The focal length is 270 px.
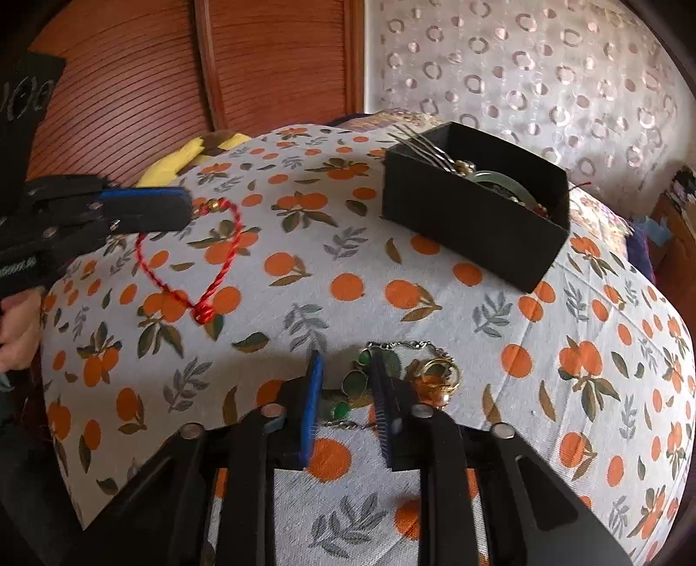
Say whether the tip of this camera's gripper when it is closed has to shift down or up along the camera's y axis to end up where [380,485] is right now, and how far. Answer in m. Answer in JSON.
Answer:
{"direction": "down", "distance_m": 0.046}

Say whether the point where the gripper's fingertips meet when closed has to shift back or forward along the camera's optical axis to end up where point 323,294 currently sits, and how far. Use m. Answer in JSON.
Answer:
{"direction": "forward", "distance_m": 0.028}

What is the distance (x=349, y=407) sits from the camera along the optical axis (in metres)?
0.117

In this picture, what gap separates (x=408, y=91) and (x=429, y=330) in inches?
87.60

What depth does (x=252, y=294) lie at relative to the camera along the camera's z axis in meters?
0.159

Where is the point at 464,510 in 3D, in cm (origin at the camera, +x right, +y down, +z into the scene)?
(2.6, 4.8, 4.1)

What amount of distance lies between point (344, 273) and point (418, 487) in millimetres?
128

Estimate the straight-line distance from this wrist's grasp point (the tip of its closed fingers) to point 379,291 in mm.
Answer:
51

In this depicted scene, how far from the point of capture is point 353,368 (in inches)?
5.09

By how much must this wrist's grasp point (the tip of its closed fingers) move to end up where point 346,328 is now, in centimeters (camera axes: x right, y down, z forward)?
(-0.1, -1.8, 1.4)

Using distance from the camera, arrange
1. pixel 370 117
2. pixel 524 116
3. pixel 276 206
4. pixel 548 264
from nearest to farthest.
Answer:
1. pixel 548 264
2. pixel 276 206
3. pixel 370 117
4. pixel 524 116

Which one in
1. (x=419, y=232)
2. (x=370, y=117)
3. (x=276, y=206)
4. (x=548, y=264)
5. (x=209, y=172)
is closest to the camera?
(x=548, y=264)

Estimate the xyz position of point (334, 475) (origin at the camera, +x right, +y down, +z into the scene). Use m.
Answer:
(-0.005, 0.079, 0.098)

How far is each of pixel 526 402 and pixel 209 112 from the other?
38.99 inches

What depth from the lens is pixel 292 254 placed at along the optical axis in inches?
7.08

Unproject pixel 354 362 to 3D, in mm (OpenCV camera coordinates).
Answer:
(4, 35, 131)

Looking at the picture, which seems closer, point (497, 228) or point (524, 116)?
point (497, 228)

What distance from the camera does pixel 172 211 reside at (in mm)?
99

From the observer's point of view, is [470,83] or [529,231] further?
[470,83]

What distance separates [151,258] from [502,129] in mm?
2099

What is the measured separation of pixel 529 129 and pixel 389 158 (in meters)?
1.963

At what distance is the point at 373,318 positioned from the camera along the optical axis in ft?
0.482

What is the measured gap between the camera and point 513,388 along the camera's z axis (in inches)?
4.58

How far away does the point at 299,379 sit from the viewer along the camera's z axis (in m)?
0.098

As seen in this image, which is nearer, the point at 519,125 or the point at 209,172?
the point at 209,172

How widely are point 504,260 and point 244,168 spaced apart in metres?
0.282

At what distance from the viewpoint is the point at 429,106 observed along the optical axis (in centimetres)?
162.6
